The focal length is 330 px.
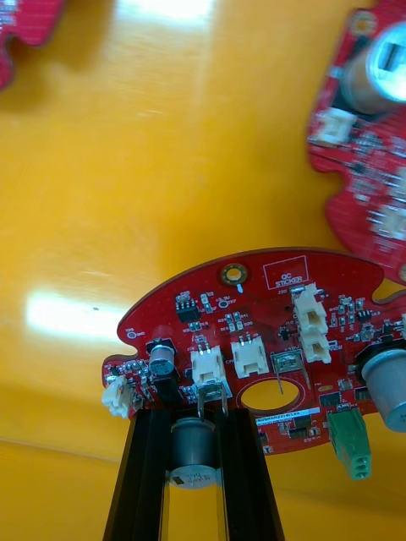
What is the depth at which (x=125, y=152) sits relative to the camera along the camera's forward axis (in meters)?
0.107

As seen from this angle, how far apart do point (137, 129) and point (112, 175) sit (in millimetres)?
17

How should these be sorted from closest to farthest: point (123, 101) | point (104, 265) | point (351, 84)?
point (351, 84) < point (123, 101) < point (104, 265)

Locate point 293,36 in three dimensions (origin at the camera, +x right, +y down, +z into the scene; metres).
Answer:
(0.027, -0.063, 0.091)

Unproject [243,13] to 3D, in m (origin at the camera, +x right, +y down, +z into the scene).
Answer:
(0.013, -0.068, 0.090)

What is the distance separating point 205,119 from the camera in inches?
4.00

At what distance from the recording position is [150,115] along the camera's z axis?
0.102m

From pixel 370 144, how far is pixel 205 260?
62 mm

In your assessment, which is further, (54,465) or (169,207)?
(54,465)

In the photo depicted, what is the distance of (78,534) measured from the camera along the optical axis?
15.5 cm

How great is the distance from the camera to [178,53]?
95 millimetres

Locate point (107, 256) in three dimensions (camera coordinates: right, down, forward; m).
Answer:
(-0.032, -0.002, 0.123)

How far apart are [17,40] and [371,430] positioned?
200 mm

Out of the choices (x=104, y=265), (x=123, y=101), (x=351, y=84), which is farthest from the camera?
(x=104, y=265)

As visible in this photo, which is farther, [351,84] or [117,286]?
[117,286]

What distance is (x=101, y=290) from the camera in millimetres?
129

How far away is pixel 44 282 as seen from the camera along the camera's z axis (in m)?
0.130

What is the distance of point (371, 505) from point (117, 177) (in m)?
0.199

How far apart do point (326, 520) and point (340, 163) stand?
179 millimetres

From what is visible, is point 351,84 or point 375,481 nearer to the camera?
point 351,84

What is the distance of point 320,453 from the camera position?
0.156 meters

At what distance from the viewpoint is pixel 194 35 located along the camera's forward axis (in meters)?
0.093

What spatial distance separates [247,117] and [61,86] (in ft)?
0.189
